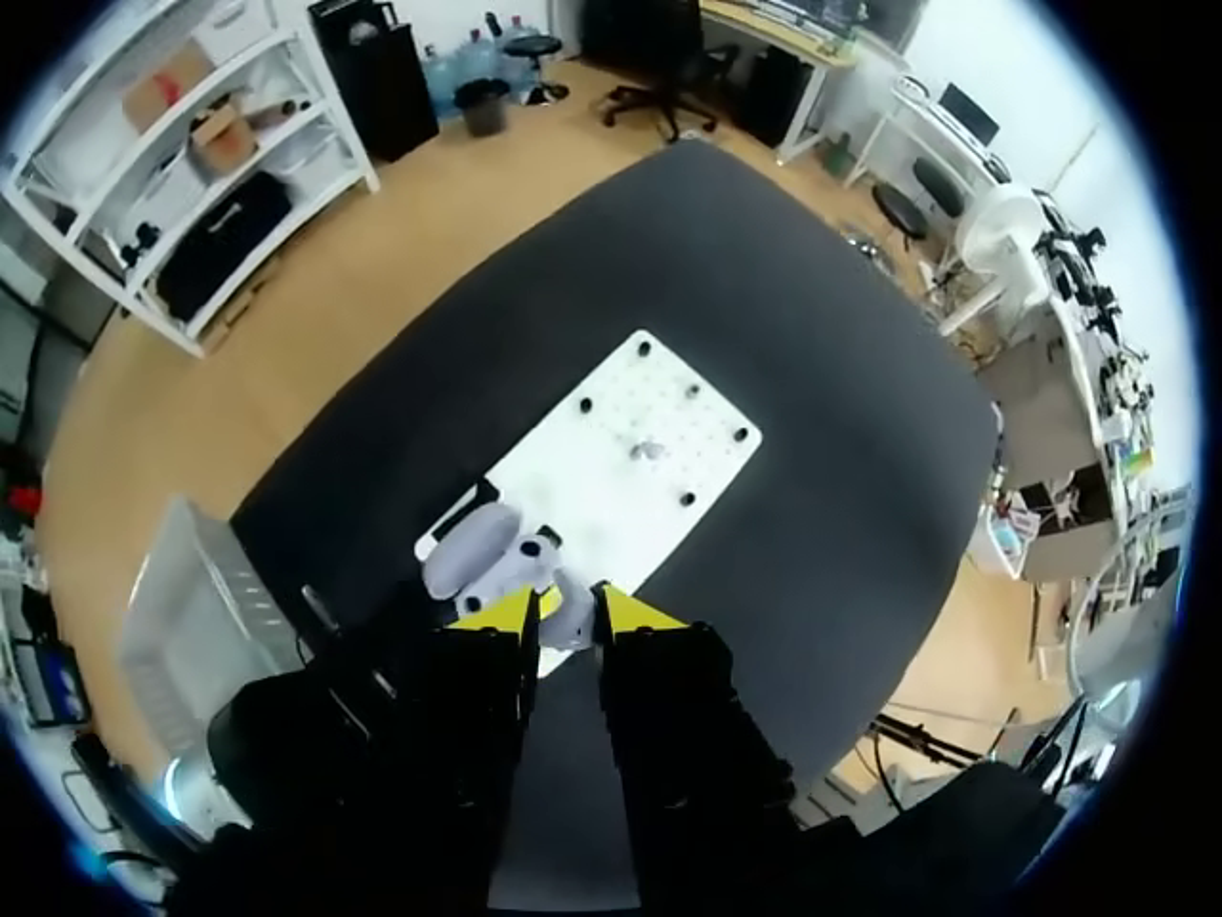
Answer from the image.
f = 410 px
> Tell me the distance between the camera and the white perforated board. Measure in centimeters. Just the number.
34.7
